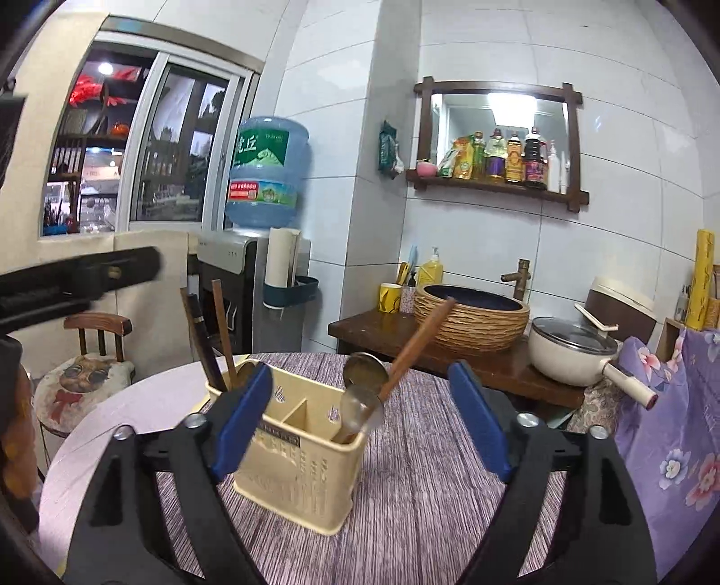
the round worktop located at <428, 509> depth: 243 millimetres
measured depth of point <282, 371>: 257 millimetres
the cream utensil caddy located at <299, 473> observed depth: 187 millimetres
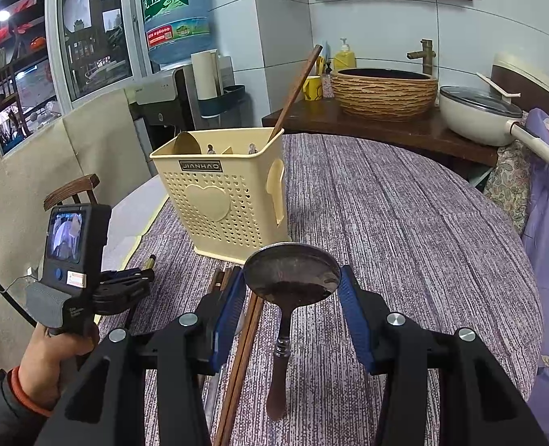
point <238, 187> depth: 231 millimetres
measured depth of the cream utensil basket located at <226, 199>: 247 millimetres
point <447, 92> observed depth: 490 millimetres
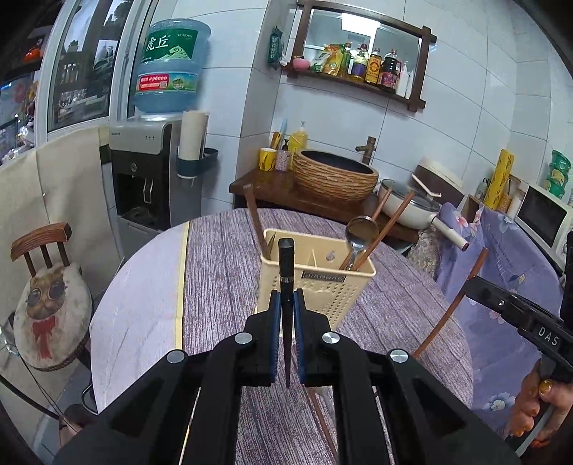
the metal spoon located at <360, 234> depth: 280 millimetres
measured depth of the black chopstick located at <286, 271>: 110 millimetres
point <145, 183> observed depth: 675 millimetres
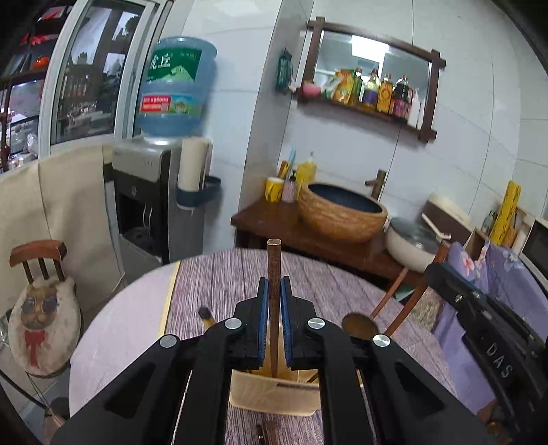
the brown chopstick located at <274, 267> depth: 110 millimetres
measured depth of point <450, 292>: 94 millimetres
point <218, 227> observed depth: 917 millimetres
